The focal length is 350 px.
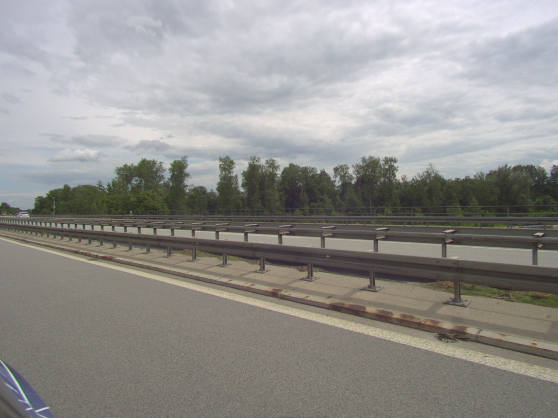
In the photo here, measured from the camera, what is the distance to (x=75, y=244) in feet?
52.1

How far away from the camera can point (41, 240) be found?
744 inches

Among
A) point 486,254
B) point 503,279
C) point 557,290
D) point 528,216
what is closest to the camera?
point 557,290

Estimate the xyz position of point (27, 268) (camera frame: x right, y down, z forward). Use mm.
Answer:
(-7132, 1635, 10111)

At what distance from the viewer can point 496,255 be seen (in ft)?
28.6

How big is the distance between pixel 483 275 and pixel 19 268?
37.9 feet

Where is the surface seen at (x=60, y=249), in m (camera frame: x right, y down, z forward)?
(-9.01, 1.64, 14.70)

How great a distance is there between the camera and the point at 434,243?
6.48 metres

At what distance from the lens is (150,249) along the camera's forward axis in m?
12.2

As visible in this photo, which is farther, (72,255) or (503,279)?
(72,255)

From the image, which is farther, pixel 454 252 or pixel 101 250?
pixel 101 250

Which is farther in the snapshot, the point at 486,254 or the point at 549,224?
the point at 549,224

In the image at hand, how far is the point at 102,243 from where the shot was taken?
50.8 ft

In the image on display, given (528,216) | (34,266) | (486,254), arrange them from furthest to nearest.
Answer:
(528,216)
(34,266)
(486,254)

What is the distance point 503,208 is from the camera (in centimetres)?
1742

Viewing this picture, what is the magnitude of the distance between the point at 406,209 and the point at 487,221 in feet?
15.8

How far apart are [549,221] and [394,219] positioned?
7277 mm

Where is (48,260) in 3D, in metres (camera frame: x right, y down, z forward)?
(-7.80, 1.69, 12.06)

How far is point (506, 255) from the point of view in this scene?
27.6 ft

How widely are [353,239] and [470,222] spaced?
12.6 meters

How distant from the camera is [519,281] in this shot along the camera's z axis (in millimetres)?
3992

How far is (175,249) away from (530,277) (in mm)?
7670

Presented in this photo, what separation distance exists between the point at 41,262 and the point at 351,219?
645 inches
